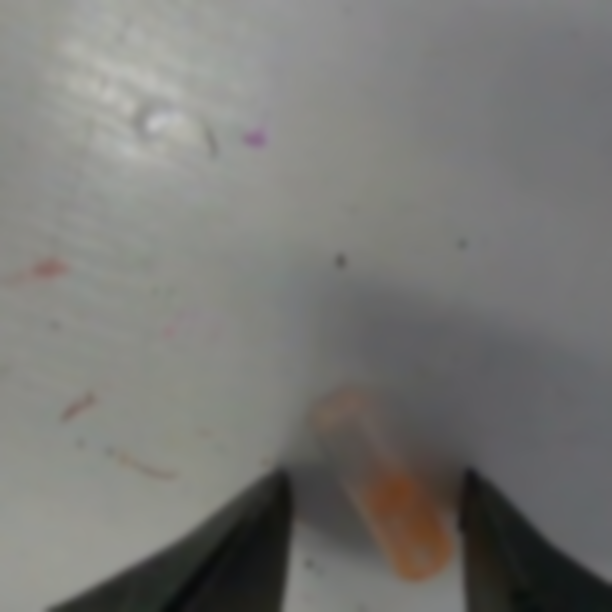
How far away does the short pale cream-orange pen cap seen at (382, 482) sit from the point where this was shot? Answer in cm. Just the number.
14.7
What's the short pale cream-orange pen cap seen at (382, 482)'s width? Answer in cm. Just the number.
1.4
